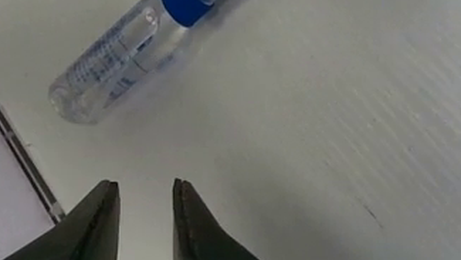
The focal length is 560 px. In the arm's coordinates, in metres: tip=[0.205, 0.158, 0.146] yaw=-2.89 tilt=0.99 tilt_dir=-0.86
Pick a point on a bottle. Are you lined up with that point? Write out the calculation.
Bottle: pixel (151, 34)
Going straight down, the gripper lands at: (318, 158)
Offset right in the picture ≈ -0.079 m
Offset up in the picture ≈ 0.061 m
Picture right, in the arm's axes = (cos(yaw), sin(yaw)) = (cos(-2.89), sin(-2.89)) = (-0.969, -0.249)
Picture up, in the arm's axes = (-sin(yaw), cos(yaw)) = (0.249, -0.969)
Move = offset right × picture right + offset up × picture up = -0.079 × (-0.969, -0.249) + 0.061 × (0.249, -0.969) = (0.092, -0.039) m
Goal = tip + move = (0.205, 0.158) + (0.092, -0.039) = (0.297, 0.119) m
Distance to move = √(0.092² + (-0.039)²) = 0.100 m
Lined up (within 0.02 m)? 0.100 ≥ 0.02, so no
